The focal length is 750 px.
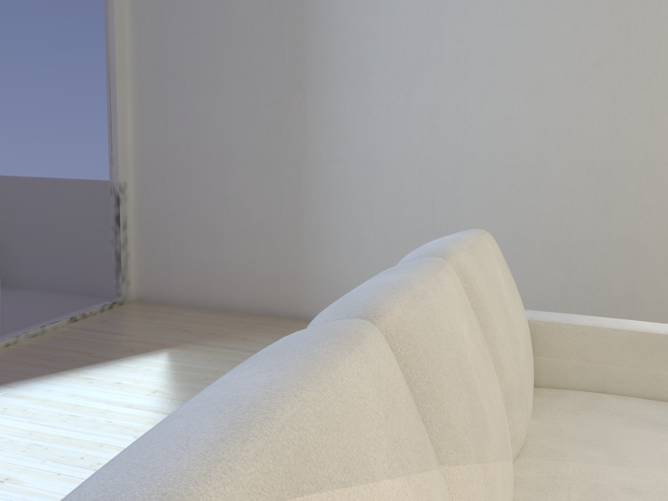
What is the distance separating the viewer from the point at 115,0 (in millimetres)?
4418

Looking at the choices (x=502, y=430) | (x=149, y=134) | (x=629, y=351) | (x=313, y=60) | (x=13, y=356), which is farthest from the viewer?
(x=149, y=134)

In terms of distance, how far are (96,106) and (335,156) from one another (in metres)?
1.44

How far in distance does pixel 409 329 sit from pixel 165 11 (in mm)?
3824

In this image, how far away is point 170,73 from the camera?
4.50 m

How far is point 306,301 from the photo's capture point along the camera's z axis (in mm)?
4436

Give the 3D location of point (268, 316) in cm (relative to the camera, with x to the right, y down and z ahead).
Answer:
(-40, 40, 451)

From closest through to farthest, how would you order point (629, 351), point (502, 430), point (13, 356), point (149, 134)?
1. point (502, 430)
2. point (629, 351)
3. point (13, 356)
4. point (149, 134)

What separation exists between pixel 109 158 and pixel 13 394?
186 cm

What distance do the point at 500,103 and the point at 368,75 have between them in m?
0.72

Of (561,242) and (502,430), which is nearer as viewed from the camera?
(502,430)

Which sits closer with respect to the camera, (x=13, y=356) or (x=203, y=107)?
(x=13, y=356)

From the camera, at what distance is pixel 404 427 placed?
3.02 feet

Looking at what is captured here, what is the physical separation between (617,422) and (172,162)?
3301 mm

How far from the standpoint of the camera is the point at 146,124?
4.60 m

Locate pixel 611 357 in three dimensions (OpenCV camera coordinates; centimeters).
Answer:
(80, 31, 219)

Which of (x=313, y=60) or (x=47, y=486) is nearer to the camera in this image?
(x=47, y=486)

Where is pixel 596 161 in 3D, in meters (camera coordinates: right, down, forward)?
(1.31, -0.44, 3.83)

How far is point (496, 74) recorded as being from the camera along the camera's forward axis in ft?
12.9

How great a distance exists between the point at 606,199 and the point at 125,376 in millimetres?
2508

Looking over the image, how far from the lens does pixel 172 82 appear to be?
14.8ft

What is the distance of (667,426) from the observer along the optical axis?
6.33 feet

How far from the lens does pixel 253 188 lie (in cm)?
444
